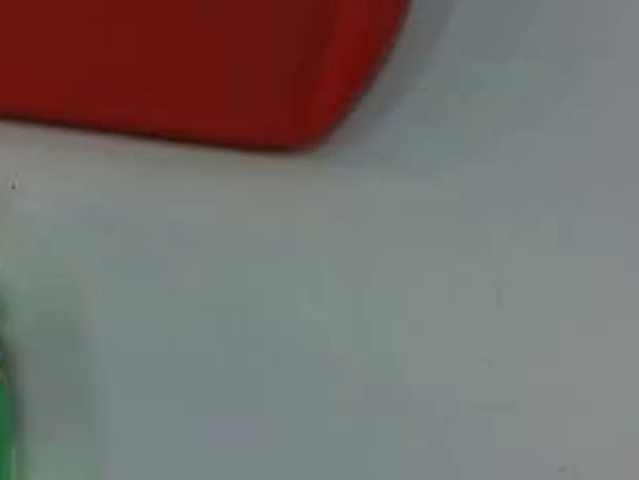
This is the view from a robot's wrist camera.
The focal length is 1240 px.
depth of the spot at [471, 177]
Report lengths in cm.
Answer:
56.9 cm
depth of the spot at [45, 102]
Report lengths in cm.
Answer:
59.4 cm
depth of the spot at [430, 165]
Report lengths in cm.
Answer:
57.5 cm
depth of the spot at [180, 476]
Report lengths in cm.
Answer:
45.8 cm
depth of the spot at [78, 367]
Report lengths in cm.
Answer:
49.3 cm
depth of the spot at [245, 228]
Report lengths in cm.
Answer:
54.6 cm
